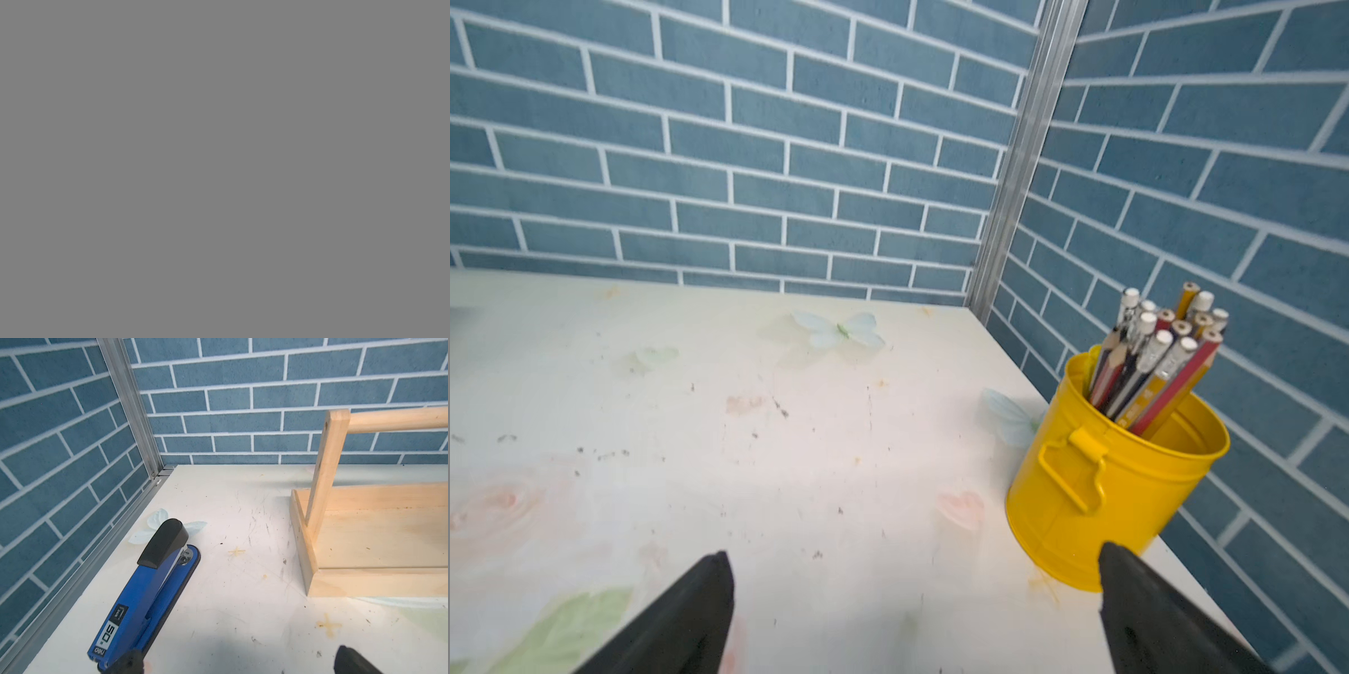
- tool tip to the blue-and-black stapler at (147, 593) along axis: 0.089 m
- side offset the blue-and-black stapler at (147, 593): 0.086 m to the left
